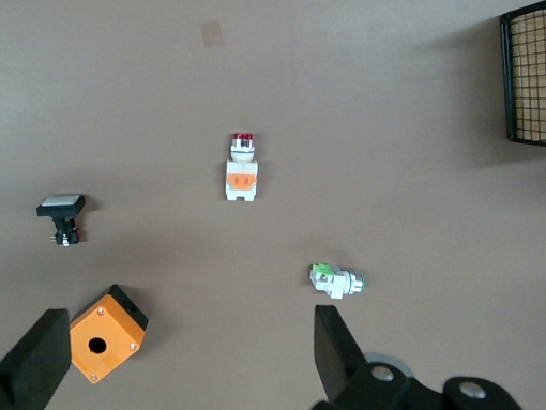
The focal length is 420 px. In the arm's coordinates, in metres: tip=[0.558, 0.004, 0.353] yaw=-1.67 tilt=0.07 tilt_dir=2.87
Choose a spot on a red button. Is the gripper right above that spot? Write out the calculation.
Red button: at (241, 168)
Where the gripper would land: (216, 162)
Gap right in the image ≈ 0.031 m
Gap up in the image ≈ -0.004 m
Image right, in the arm's axes = (cos(yaw), sin(yaw)) = (cos(-1.67), sin(-1.67)) = (-0.099, -0.995)
Image up, in the arm's axes = (-sin(yaw), cos(yaw)) = (0.995, -0.099)
Move = gap right × image right + gap up × image up = 0.031 × (-0.099, -0.995) + (-0.004) × (0.995, -0.099) = (-0.007, -0.030) m
Target = tip + move = (0.558, 0.004) + (-0.007, -0.030) = (0.551, -0.026) m
Distance to move = √((-0.007)² + (-0.030)²) = 0.031 m
Lined up (within 0.02 m)? 0.031 ≥ 0.02, so no
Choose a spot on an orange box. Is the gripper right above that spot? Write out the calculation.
Orange box: at (105, 337)
Where the gripper would land: (216, 162)
Gap right in the image ≈ -0.135 m
Gap up in the image ≈ -0.199 m
Image right, in the arm's axes = (cos(yaw), sin(yaw)) = (cos(-1.67), sin(-1.67)) = (-0.099, -0.995)
Image up, in the arm's axes = (-sin(yaw), cos(yaw)) = (0.995, -0.099)
Move = gap right × image right + gap up × image up = -0.135 × (-0.099, -0.995) + (-0.199) × (0.995, -0.099) = (-0.185, 0.154) m
Target = tip + move = (0.558, 0.004) + (-0.185, 0.154) = (0.373, 0.158) m
Distance to move = √((-0.185)² + 0.154²) = 0.241 m
Lined up (within 0.02 m)? 0.241 ≥ 0.02, so no
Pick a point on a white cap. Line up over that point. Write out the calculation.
White cap: at (62, 216)
Where the gripper would land: (216, 162)
Gap right in the image ≈ -0.186 m
Gap up in the image ≈ -0.057 m
Image right, in the arm's axes = (cos(yaw), sin(yaw)) = (cos(-1.67), sin(-1.67)) = (-0.099, -0.995)
Image up, in the arm's axes = (-sin(yaw), cos(yaw)) = (0.995, -0.099)
Move = gap right × image right + gap up × image up = -0.186 × (-0.099, -0.995) + (-0.057) × (0.995, -0.099) = (-0.038, 0.191) m
Target = tip + move = (0.558, 0.004) + (-0.038, 0.191) = (0.520, 0.195) m
Distance to move = √((-0.038)² + 0.191²) = 0.195 m
Lined up before moving (within 0.02 m)? 0.195 ≥ 0.02, so no
